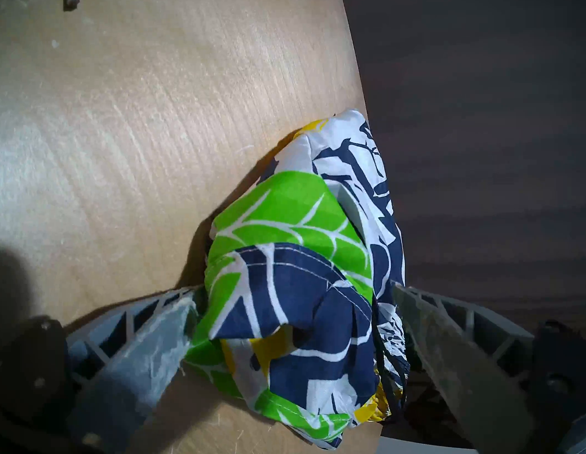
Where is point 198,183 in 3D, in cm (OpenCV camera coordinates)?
(-4.8, -2.2, 13.4)

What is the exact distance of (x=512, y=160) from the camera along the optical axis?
72.1cm

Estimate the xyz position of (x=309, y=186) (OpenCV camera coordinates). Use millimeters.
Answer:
(8, -20, 134)

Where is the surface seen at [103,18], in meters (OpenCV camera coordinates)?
(-0.078, -0.084, 0.088)

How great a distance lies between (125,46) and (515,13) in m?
0.97

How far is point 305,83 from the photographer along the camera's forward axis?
23.5 cm

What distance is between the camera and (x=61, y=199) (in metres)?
0.08

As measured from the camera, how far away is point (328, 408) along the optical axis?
0.14 metres

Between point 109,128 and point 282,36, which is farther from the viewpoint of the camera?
point 282,36

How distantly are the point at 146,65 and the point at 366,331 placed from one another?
0.18m

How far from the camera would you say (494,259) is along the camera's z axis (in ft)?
2.90

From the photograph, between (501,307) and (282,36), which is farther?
(501,307)

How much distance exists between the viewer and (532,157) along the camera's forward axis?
69.0 centimetres

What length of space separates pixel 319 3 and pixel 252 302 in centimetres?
34.1

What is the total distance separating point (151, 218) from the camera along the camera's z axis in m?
0.11

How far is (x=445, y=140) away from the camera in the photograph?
0.79 metres

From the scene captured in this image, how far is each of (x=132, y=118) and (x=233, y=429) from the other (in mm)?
171

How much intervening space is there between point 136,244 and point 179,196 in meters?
0.03

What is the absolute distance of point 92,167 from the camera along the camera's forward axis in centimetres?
9.1

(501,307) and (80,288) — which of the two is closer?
(80,288)

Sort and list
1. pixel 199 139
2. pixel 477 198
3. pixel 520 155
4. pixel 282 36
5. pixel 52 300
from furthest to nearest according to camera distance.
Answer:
pixel 477 198 → pixel 520 155 → pixel 282 36 → pixel 199 139 → pixel 52 300

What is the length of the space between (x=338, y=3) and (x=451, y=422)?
1262 millimetres

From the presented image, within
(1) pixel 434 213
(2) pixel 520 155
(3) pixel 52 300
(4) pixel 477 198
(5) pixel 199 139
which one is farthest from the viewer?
(1) pixel 434 213
